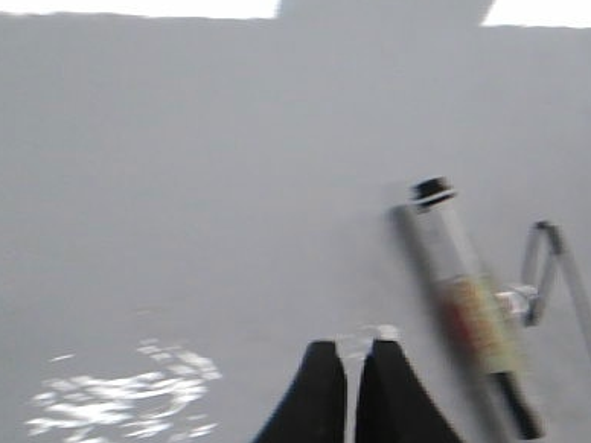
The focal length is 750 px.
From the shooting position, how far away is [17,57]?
24.9cm

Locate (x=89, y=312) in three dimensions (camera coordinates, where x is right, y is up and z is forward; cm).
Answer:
(-6.7, -2.9, 25.4)

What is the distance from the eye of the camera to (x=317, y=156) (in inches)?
11.77

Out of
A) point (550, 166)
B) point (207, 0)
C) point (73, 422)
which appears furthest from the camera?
point (550, 166)

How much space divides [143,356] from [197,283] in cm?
3.0

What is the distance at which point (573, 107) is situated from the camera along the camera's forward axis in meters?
0.38

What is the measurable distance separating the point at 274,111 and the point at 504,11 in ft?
0.48

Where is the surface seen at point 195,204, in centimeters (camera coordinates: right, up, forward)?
(-3.6, 0.6, 27.3)

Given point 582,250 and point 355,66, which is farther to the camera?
point 582,250

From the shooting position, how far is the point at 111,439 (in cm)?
25.4

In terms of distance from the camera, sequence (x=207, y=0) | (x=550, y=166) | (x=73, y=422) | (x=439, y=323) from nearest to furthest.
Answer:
(x=73, y=422) → (x=207, y=0) → (x=439, y=323) → (x=550, y=166)

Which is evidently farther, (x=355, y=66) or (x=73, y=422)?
(x=355, y=66)

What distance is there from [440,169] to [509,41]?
84mm

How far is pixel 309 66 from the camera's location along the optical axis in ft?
0.99

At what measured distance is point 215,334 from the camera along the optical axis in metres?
0.27

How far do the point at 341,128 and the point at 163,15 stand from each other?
0.08 meters

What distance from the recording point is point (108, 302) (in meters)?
0.26

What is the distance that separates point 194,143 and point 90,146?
36mm

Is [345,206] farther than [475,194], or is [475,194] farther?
[475,194]

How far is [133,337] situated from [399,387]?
0.581 feet

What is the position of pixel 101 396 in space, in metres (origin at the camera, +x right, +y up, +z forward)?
(-0.062, -0.056, 0.254)

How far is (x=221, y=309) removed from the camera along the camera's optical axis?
0.898 feet

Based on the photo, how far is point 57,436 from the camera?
24.7cm
